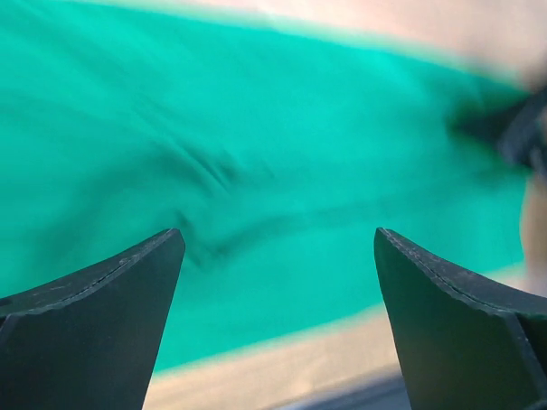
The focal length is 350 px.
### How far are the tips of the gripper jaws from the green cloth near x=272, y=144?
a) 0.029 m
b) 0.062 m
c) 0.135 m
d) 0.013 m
c

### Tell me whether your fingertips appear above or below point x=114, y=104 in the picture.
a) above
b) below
b

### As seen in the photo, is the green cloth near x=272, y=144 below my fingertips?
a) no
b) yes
a

